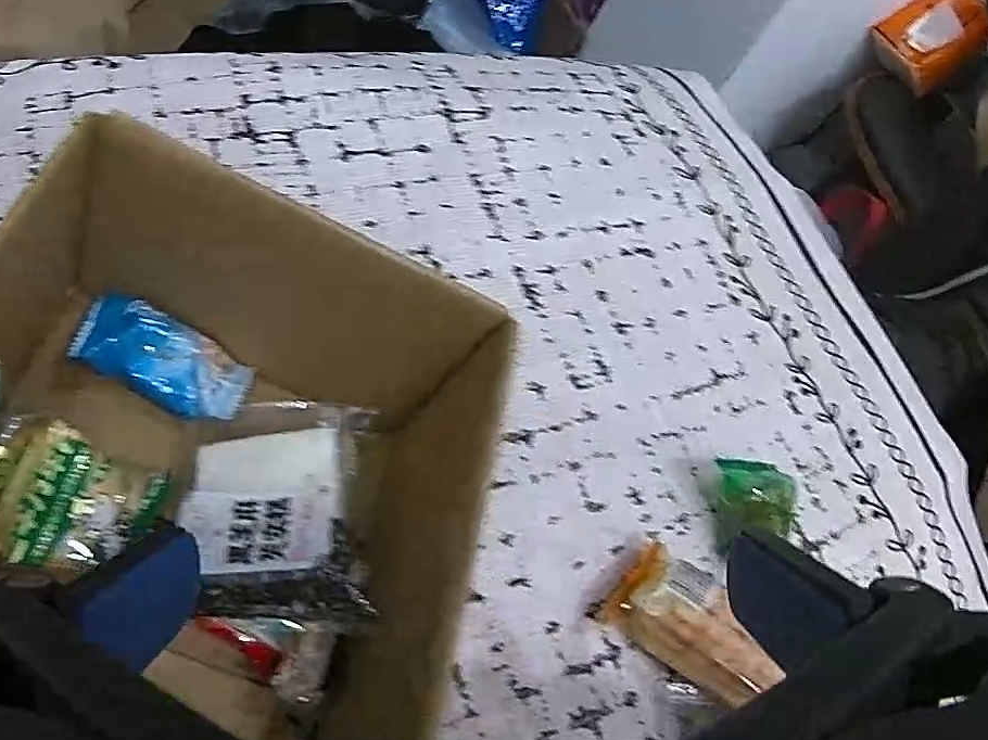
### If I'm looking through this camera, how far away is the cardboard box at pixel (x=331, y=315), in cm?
26.0

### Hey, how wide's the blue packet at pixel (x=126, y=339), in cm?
2.8

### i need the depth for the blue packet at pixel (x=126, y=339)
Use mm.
253

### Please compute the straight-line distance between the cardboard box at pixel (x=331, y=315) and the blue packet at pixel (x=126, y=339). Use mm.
71

